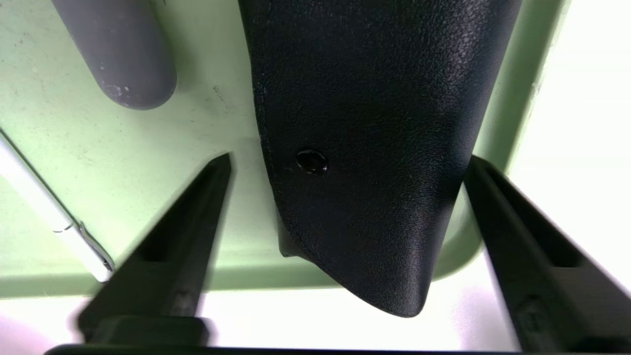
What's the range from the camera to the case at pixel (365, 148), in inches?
3.8 in
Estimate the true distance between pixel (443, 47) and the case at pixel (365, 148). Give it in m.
0.035 m
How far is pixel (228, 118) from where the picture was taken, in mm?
132 mm
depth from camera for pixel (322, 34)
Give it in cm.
8.2 cm
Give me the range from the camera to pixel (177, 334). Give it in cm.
6.2 cm
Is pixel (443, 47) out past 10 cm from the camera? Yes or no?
no
